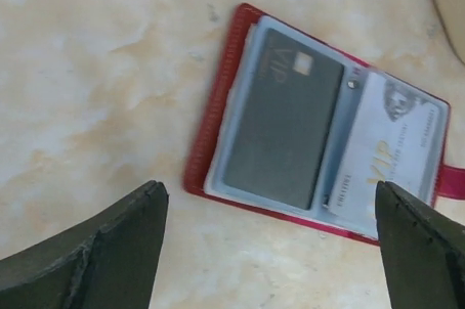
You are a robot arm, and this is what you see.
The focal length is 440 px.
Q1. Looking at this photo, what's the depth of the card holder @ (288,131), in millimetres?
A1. 232 mm

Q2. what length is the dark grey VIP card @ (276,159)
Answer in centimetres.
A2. 8.5 cm

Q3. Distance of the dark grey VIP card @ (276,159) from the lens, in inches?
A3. 8.9 in

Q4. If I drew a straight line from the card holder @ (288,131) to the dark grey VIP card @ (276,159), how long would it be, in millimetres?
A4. 16 mm

